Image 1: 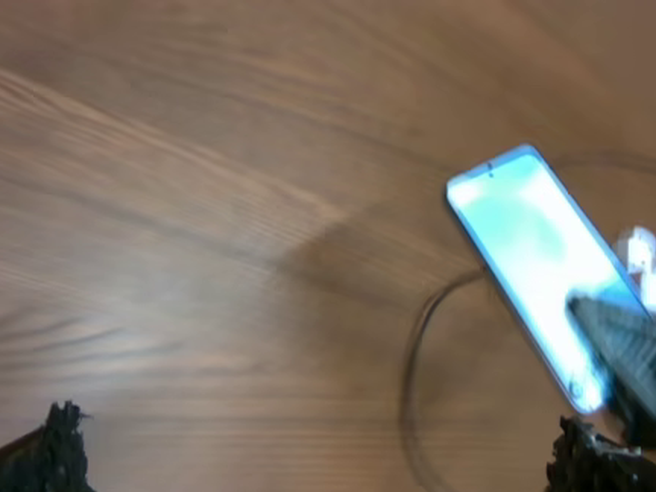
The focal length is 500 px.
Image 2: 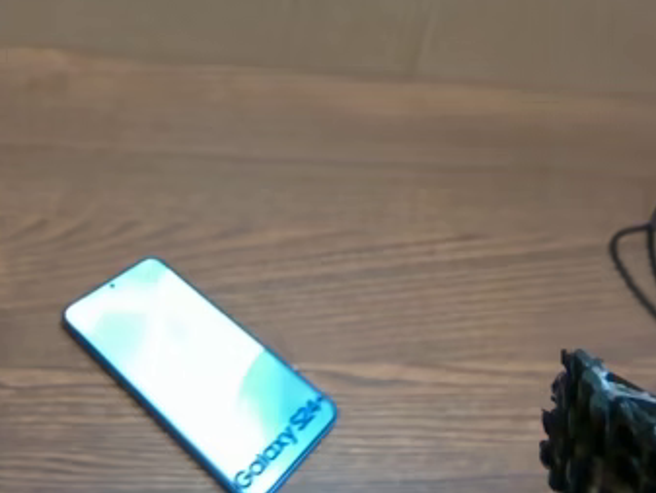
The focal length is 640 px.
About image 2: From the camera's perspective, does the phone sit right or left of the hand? left
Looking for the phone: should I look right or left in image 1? right
